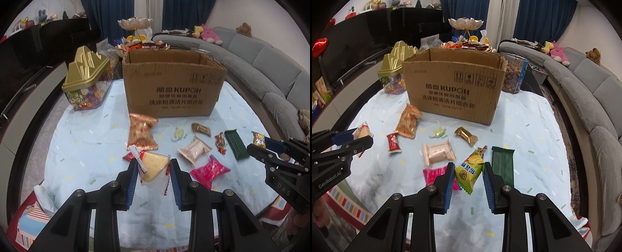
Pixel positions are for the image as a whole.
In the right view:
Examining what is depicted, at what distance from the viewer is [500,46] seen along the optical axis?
1506 millimetres

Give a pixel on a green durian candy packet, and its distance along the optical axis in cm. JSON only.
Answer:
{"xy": [470, 171], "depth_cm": 10.7}

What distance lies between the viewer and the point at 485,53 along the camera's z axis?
11.21 inches

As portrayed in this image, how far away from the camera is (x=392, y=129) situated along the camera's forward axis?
0.907 ft

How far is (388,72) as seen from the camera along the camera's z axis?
0.303m

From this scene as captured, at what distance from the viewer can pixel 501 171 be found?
220mm

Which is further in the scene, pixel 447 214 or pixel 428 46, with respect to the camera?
pixel 428 46

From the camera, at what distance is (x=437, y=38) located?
0.545 meters

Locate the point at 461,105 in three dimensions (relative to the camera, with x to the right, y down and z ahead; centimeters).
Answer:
(-1.6, -6.4, 27.1)

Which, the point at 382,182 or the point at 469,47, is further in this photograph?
the point at 469,47

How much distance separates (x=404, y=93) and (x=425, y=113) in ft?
0.551

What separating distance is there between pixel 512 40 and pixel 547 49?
756 millimetres

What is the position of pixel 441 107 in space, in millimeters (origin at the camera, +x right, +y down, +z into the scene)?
(-69, -65, 291)

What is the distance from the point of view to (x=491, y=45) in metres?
1.968

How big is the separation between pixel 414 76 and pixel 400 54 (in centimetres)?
22.7

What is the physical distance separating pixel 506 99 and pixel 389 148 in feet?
1.258

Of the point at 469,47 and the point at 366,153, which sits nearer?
the point at 366,153

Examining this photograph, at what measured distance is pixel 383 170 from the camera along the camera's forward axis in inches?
8.08
